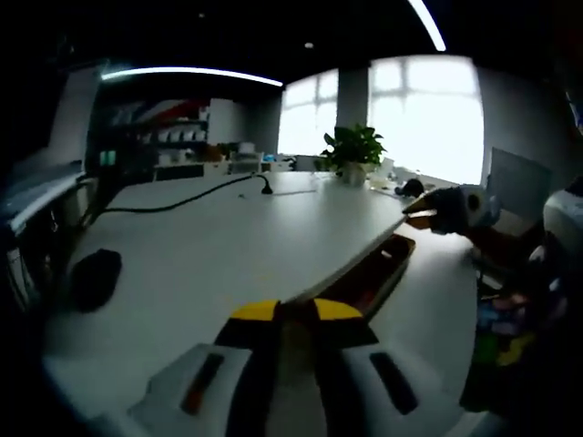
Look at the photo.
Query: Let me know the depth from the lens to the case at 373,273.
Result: 7.9 inches.
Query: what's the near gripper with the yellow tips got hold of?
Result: looks like the near end of the long box or its lid
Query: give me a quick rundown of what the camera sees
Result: A wide fisheye view over a white tabletop in a dim room, with bright windows and strip lights behind it. There's a long open box on the table, a dark rounded object and a black cable to the left, and a leafy plant toward the back. Yellow-tipped gripper fingers are at the bottom, and another gripper reaches in from the right.
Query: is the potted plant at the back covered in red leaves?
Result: No, its leaves are green.
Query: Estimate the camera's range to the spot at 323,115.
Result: 117.5 inches.
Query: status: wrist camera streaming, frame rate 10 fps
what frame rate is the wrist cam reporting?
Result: The wrist camera is reporting 10 fps.
